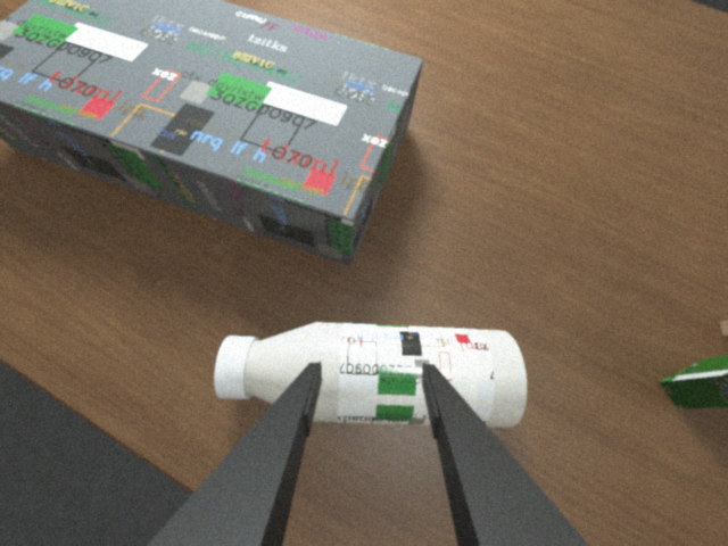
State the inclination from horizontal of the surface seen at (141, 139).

0 deg

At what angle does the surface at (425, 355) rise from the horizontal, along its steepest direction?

13 deg

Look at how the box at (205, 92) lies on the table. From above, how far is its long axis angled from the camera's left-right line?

20 deg

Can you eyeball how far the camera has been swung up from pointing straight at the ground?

24 deg

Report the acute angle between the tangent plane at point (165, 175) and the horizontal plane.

90 deg

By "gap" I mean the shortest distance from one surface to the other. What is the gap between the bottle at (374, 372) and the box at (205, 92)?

45 mm

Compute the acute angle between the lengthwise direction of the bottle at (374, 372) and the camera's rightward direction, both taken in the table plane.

2 deg

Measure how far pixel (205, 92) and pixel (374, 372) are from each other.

186 mm

